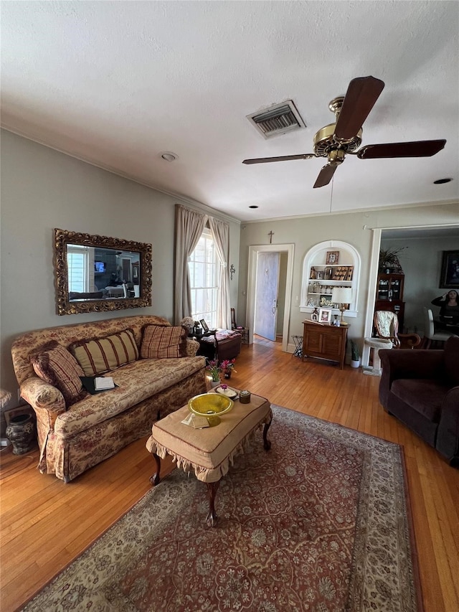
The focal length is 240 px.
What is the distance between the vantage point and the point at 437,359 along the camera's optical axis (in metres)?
2.66

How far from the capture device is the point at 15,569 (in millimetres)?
1251

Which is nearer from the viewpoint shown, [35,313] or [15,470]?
[15,470]

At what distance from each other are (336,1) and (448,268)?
6.31 metres

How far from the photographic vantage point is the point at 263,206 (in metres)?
4.19

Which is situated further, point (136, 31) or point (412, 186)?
point (412, 186)

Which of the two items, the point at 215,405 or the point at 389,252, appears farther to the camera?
the point at 389,252

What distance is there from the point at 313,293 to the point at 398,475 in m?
3.30

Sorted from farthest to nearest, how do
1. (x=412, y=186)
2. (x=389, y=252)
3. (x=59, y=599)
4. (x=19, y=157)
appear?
(x=389, y=252), (x=412, y=186), (x=19, y=157), (x=59, y=599)

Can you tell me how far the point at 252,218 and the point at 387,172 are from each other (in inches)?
110

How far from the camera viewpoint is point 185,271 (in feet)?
12.9

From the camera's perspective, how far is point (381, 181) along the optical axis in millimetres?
2945

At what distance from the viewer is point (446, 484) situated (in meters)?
1.83

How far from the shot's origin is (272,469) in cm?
192

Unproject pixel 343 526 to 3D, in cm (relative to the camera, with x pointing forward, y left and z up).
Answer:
(150, -71, -137)

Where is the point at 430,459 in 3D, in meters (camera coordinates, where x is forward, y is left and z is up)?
(2.09, -1.74, -1.33)

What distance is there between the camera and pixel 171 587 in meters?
1.18

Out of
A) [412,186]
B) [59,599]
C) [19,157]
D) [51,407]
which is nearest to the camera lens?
[59,599]

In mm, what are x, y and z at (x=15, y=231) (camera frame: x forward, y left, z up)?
(2186, 1940, 676)

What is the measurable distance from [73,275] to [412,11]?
311 centimetres

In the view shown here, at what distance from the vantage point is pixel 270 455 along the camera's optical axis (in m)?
2.09

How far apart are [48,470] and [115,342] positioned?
48.2 inches

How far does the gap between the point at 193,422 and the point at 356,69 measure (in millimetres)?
2417
